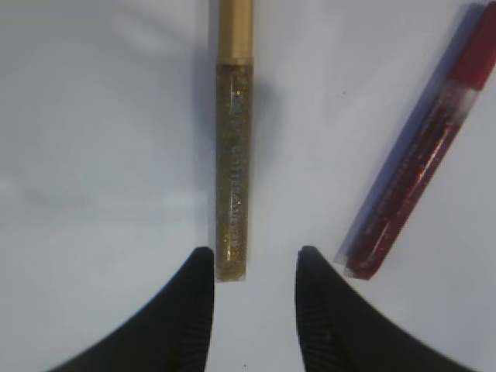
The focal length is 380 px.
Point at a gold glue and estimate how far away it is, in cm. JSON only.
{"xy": [233, 177], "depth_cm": 15.4}
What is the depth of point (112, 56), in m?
0.144
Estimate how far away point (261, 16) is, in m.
0.143
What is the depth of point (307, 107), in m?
0.157
